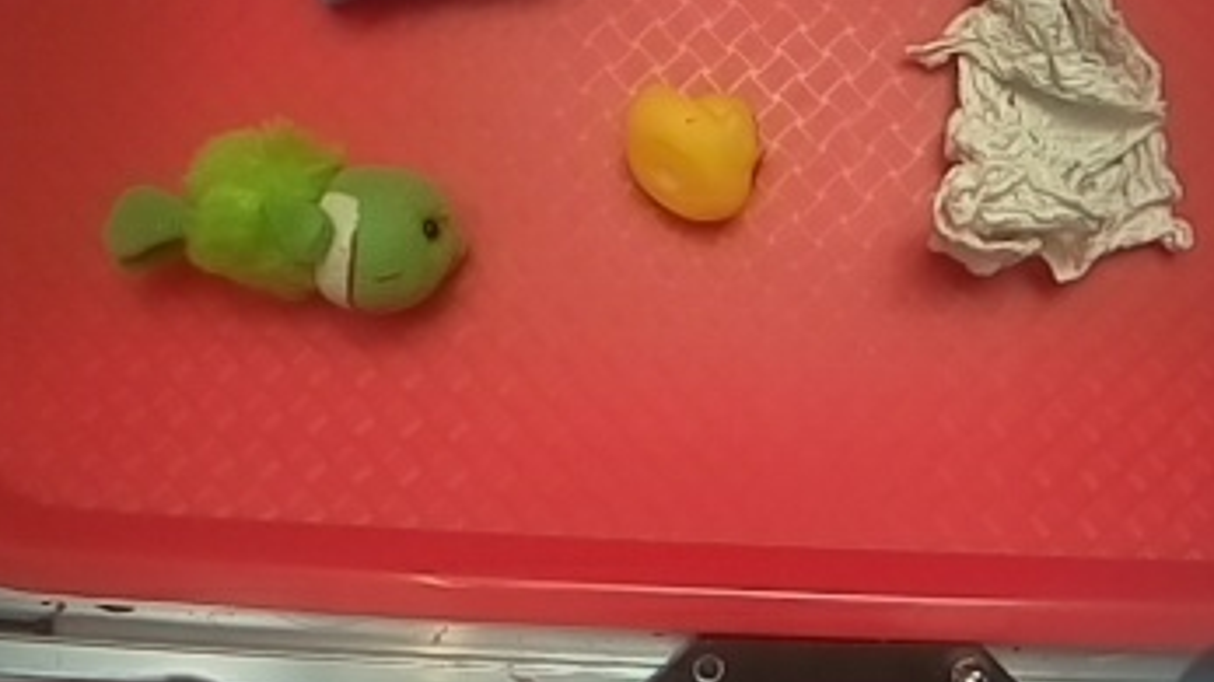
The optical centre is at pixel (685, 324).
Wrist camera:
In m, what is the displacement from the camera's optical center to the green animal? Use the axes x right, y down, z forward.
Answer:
[-0.090, -0.025, 0.249]
